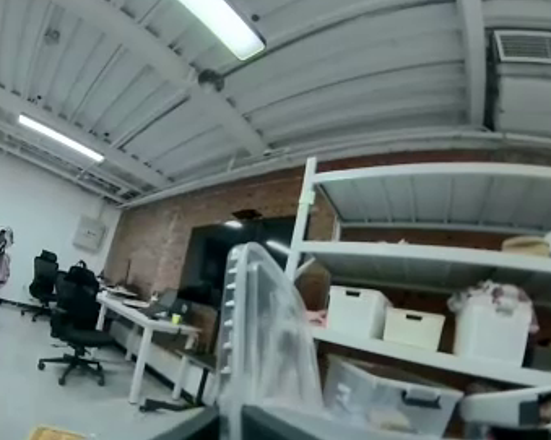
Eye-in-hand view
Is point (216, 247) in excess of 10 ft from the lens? no
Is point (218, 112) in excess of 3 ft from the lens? yes
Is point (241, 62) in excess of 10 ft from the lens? no
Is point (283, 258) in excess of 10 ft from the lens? no
